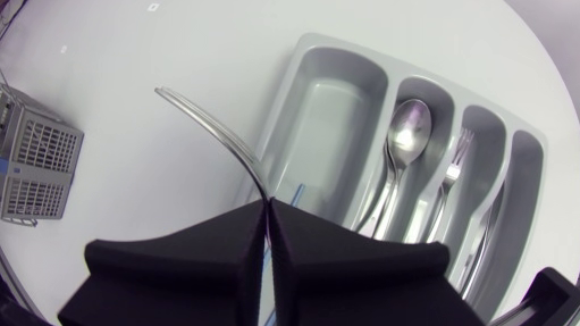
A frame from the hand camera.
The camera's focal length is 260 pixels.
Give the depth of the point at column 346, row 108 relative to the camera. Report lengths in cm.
It's 25.0 centimetres away.
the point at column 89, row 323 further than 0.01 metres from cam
yes
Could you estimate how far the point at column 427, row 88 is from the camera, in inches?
The point at column 427, row 88 sits about 7.8 inches away.
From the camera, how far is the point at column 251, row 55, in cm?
The depth is 27.2 centimetres.
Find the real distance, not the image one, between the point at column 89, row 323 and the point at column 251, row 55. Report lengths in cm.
Close to 28.7 centimetres.
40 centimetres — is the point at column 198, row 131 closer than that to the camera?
yes
